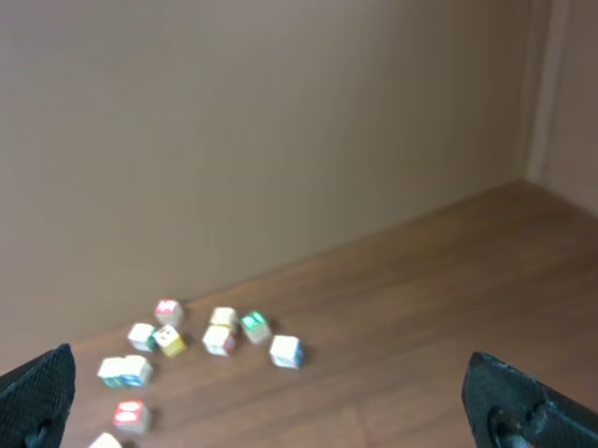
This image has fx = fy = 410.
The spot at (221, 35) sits 504 mm from the camera.
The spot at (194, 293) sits 702 mm from the camera.
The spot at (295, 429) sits 483 mm from the camera.
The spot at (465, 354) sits 522 mm from the camera.
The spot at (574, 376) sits 475 mm from the camera.
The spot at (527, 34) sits 635 mm from the camera.
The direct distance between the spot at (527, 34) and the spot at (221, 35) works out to 466 mm.
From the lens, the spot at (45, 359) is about 81 mm away.
